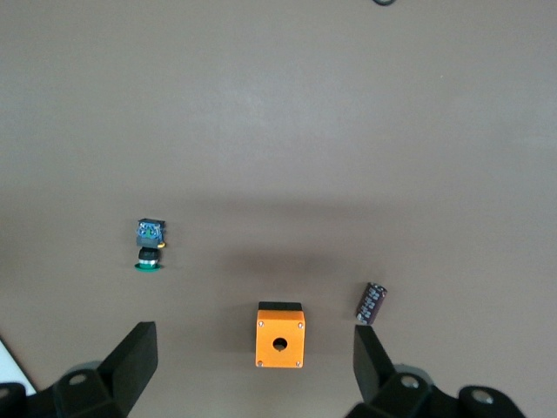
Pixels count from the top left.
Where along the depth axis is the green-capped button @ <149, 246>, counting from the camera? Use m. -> 0.509
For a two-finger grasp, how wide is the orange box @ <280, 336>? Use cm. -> 7.3
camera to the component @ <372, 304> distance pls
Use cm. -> 53.5
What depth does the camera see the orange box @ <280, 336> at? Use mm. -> 500
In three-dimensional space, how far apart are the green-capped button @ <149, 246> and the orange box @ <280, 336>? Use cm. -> 23.9
